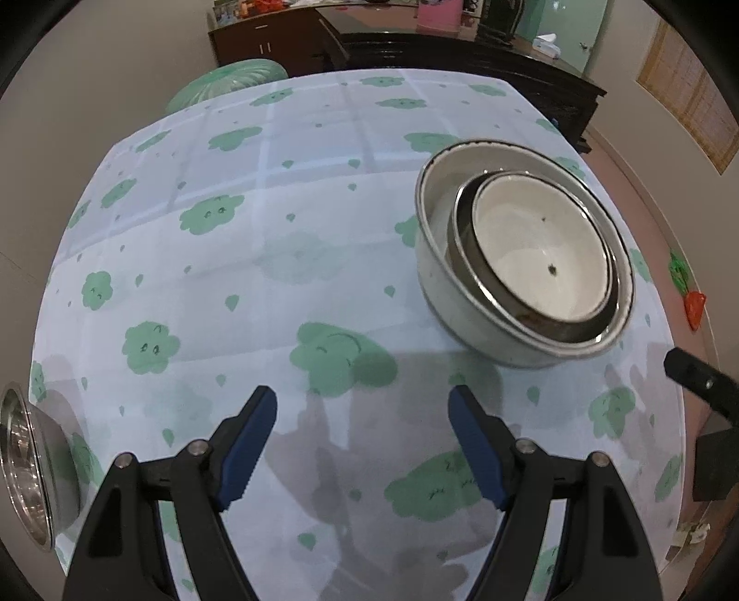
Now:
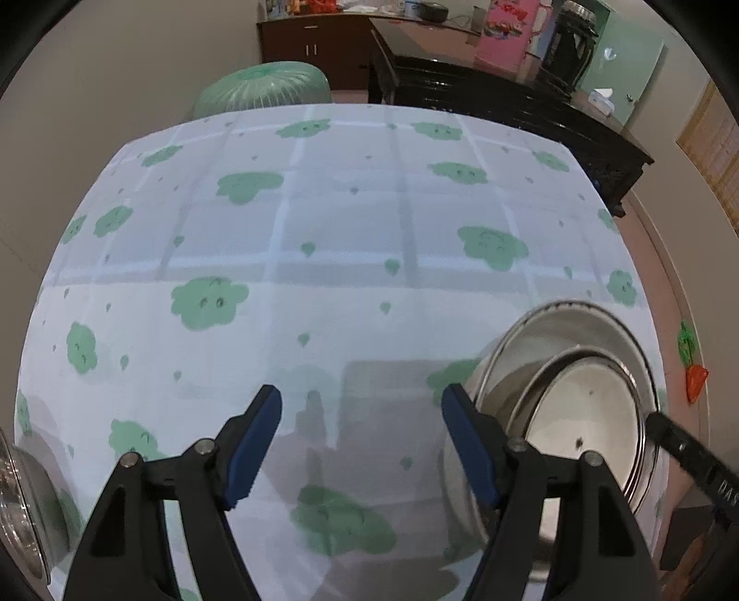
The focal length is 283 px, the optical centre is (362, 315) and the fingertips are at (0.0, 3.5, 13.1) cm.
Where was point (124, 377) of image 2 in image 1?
[139, 291]
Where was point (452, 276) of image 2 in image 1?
[403, 163]
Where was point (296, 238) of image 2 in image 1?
[277, 160]
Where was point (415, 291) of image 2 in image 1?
[375, 175]
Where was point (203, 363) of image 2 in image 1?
[210, 253]
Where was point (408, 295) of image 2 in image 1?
[369, 177]
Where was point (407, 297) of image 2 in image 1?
[368, 179]
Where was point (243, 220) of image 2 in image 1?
[233, 159]
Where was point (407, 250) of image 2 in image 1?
[365, 152]
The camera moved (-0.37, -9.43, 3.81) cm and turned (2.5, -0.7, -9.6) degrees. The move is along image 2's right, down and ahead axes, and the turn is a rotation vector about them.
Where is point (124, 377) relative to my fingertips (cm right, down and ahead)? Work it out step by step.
In image 1: (139, 291)
Lens distortion: too large to triangulate
Depth by eye ≈ 15.9 cm
Right of the camera ≈ -18.5 cm
Down from the camera ≈ 4.8 cm
Offset = (right, down, depth) - fingertips = (-18.5, 4.8, 15.9) - (0.0, 3.5, 13.1) = (-18.5, 1.3, 2.8) cm
Between the fingers? no
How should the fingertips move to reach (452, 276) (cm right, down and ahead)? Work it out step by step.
In image 1: (403, 163)
Lens distortion: too large to triangulate
Depth by eye ≈ 20.4 cm
Right of the camera ≈ 6.8 cm
Down from the camera ≈ -2.9 cm
Offset = (right, down, depth) - fingertips = (6.8, -2.9, 20.4) - (0.0, 3.5, 13.1) = (6.8, -6.4, 7.3) cm
Between the fingers? no
